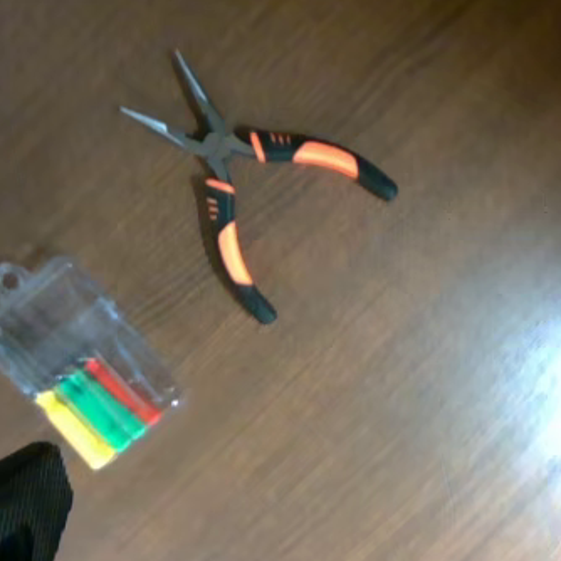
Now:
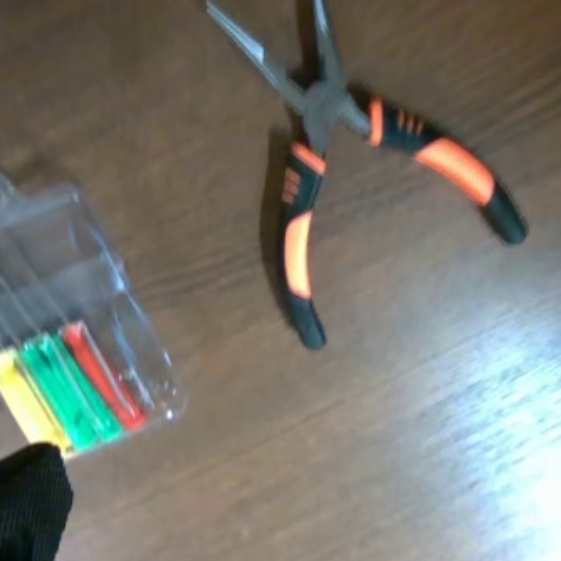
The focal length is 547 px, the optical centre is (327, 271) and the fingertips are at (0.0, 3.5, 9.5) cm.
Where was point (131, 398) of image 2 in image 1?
[147, 401]
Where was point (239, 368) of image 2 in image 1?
[222, 357]
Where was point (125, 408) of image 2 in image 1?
[143, 409]
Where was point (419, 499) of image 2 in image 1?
[401, 429]
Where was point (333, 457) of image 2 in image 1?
[319, 411]
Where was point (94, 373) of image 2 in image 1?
[115, 389]
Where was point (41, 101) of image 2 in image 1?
[32, 210]
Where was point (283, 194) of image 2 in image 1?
[210, 216]
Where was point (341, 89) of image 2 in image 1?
[227, 133]
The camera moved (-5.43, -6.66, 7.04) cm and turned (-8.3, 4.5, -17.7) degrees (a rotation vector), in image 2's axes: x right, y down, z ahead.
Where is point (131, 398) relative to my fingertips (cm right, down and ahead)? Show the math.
Same point in image 1: (147, 401)
Lens distortion: small
With the camera's turn undone = (147, 401) rotated by (8.3, -4.5, 17.7) degrees = (82, 256)
Disparity in y = 256 - 398 = -142 px
Pixels from centre = 256 - 271 = -15 px
Depth = (focal length * move down - pixels from centre * move ahead) / disparity = (547 * (-6.66) - (-15) * 7.04) / (-142) = (-3643.02 - (-105.6)) / (-142) = -3537.42 / (-142) = 24.9 cm
Right of the camera = (x - centre x) * depth / focal length = (131 - 327) * 24.9 / 547 = -8.9 cm
Down from the camera = (y - centre y) * depth / focal length = (398 - 271) * 24.9 / 547 = 5.8 cm
Offset = (right, down, depth) - fingertips = (-8.9, 5.8, 24.9) - (0.0, 3.5, 9.5) = (-8.9, 2.3, 15.4) cm
Would the fingertips close on that exact spot? no
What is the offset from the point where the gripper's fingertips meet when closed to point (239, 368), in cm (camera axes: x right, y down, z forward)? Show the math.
Same point in image 1: (222, 357)
Lens distortion: small
With the camera's turn undone = (222, 357) rotated by (8.3, -4.5, 17.7) degrees = (169, 236)
Disparity in y = 236 - 368 = -132 px
Pixels from centre = 236 - 271 = -35 px
Depth = (focal length * move down - pixels from centre * move ahead) / disparity = (547 * (-6.66) - (-35) * 7.04) / (-132) = (-3643.02 - (-246.4)) / (-132) = -3396.62 / (-132) = 25.7 cm
Right of the camera = (x - centre x) * depth / focal length = (239 - 327) * 25.7 / 547 = -4.1 cm
Down from the camera = (y - centre y) * depth / focal length = (368 - 271) * 25.7 / 547 = 4.6 cm
Offset = (right, down, depth) - fingertips = (-4.1, 4.6, 25.7) - (0.0, 3.5, 9.5) = (-4.1, 1.1, 16.2) cm
Would the fingertips close on that exact spot? no
